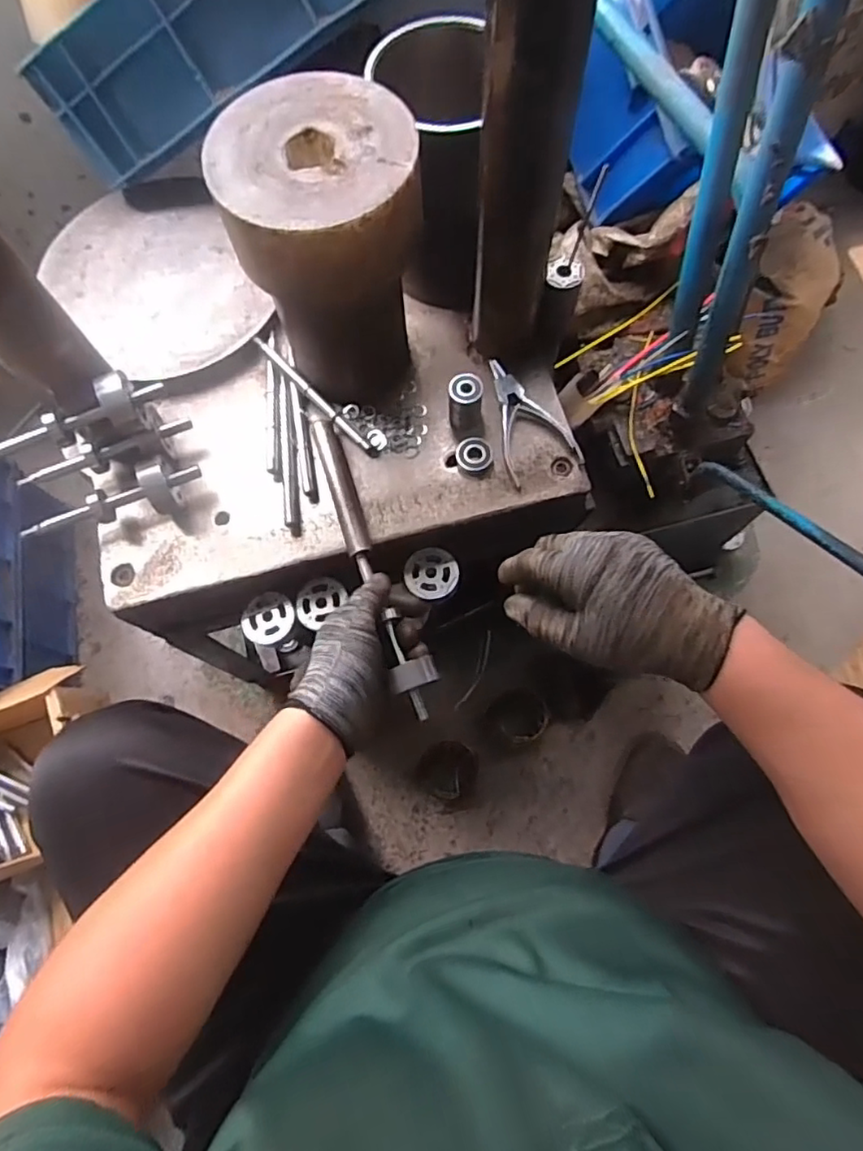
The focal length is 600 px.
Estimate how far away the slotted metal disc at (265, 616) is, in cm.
58.4
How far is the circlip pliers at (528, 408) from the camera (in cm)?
58.1
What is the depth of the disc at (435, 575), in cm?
58.6
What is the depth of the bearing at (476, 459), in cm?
57.3
